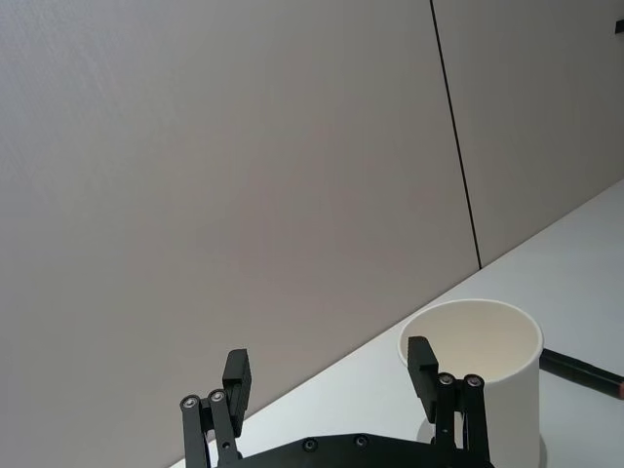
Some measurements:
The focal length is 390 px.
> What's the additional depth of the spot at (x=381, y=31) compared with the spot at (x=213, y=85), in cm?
Roughly 7.4 cm
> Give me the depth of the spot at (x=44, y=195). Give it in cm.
Roughly 29.4 cm
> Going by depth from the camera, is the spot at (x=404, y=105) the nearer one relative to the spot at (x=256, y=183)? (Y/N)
N
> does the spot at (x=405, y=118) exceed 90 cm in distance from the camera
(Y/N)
N
